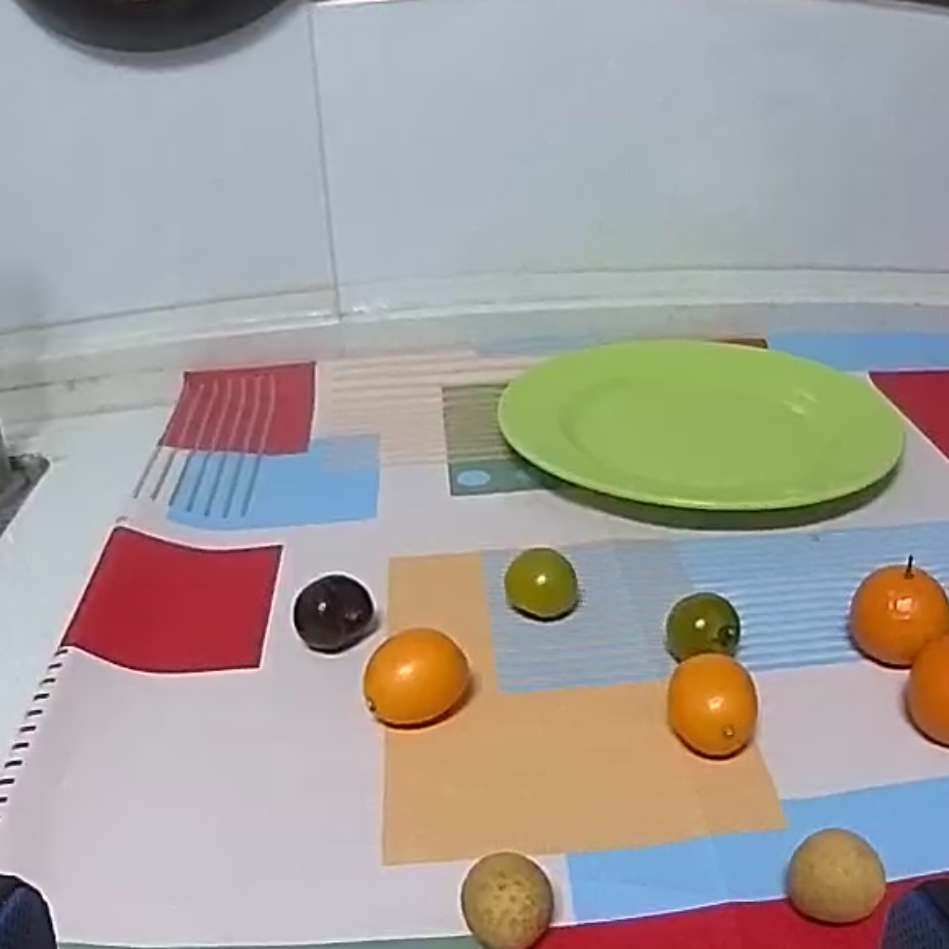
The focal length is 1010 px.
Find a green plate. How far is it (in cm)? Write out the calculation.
Pixel: (665, 422)
Opposite edges: (499, 405), (901, 445)
Span in pixels = √((901 - 499)² + (445 - 405)²) = 404 px
True span ≈ 21.6 cm
Distance = focal length × true span / span in pixels = 1010 × 21.6 / 404 = 54.0 cm
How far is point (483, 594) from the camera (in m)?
0.418
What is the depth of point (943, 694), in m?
0.312
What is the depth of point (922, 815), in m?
0.297
